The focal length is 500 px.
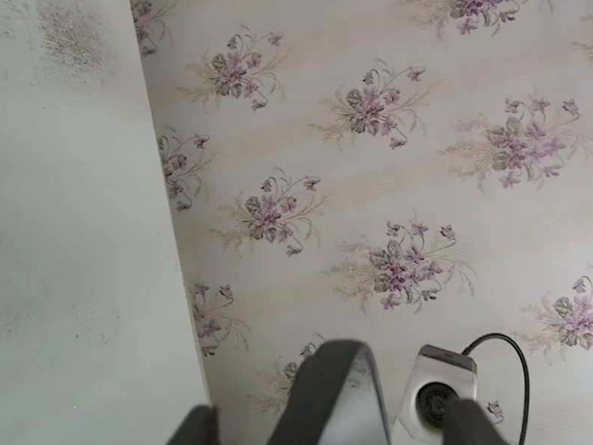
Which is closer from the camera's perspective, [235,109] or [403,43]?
[403,43]

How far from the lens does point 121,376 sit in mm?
553

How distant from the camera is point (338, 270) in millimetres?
747

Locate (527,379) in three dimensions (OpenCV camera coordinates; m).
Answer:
(0.311, 0.190, 0.684)

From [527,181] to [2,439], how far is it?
0.624m

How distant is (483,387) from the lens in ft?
2.336

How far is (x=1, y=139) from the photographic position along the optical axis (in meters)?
0.452

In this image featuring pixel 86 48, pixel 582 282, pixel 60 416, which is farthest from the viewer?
pixel 582 282

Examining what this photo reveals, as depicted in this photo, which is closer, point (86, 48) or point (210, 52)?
point (86, 48)

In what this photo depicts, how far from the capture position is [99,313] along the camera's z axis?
0.537m

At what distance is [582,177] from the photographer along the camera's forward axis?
65.2 cm

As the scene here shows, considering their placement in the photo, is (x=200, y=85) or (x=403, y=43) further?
(x=200, y=85)

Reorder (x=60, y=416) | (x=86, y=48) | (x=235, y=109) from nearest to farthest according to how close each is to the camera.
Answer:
(x=60, y=416) < (x=86, y=48) < (x=235, y=109)

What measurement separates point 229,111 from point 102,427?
0.421 meters

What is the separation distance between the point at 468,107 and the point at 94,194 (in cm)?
48.8

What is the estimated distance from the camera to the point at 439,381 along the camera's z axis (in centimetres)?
24.7

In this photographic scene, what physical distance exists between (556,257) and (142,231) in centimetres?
54.1

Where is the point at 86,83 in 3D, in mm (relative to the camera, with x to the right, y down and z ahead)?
(-235, -150, 574)

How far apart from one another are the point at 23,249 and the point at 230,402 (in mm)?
431

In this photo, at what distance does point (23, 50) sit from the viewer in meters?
0.492

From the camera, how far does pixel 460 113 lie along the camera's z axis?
26.89 inches

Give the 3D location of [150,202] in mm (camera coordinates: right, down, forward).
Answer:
(-182, -29, 659)

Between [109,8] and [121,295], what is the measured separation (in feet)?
1.123
